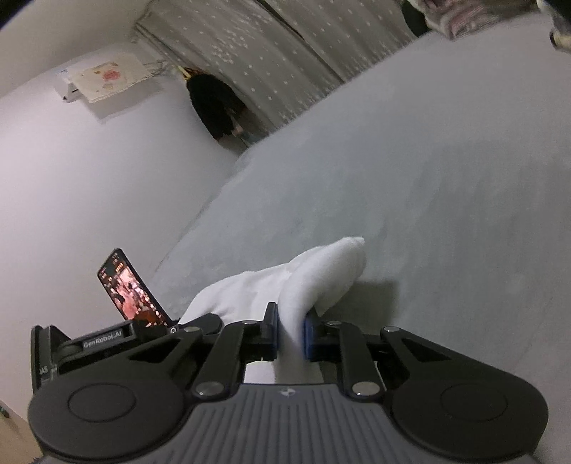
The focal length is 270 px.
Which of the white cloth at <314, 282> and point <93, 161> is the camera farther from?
It would be point <93, 161>.

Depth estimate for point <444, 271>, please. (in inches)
Looks like 5.5 in.

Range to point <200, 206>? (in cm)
222.2 cm from the camera.

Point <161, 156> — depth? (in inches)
80.8 in from the camera.

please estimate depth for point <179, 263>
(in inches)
Depth: 30.9 in.

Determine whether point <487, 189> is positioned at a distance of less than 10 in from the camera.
yes

